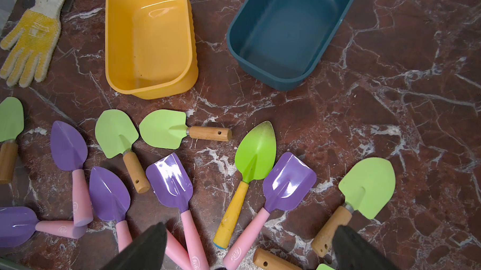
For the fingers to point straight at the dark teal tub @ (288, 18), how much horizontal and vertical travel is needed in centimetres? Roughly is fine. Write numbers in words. Right by eight centimetres / up by twelve centimetres.
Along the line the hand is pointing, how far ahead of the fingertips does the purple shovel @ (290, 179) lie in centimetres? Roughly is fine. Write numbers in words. Eighteen centimetres.
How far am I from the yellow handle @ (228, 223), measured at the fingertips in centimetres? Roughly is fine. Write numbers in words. Twenty-two centimetres.
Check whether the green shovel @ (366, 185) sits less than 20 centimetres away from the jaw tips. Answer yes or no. No.
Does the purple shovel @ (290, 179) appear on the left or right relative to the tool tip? Right.
